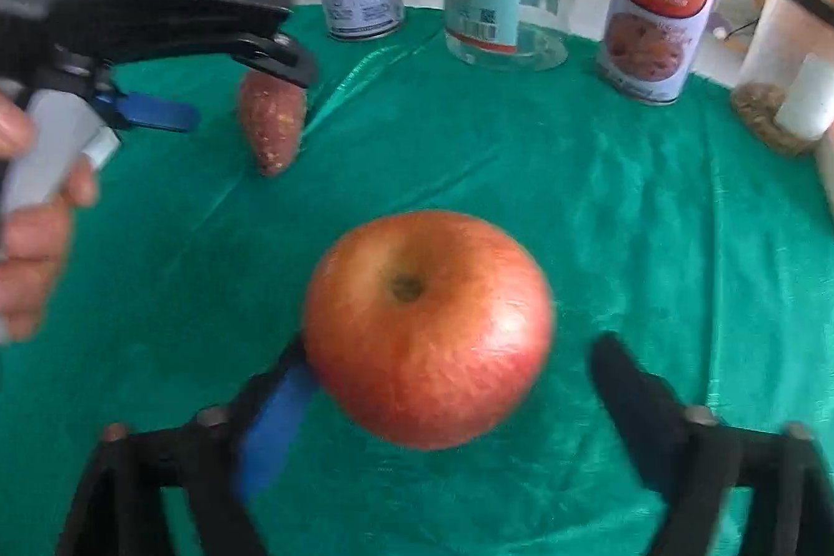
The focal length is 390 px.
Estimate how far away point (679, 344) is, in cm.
12.6
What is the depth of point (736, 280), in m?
0.141
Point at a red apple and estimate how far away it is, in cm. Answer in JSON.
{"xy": [427, 334], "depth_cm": 7.6}
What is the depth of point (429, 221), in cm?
9.4
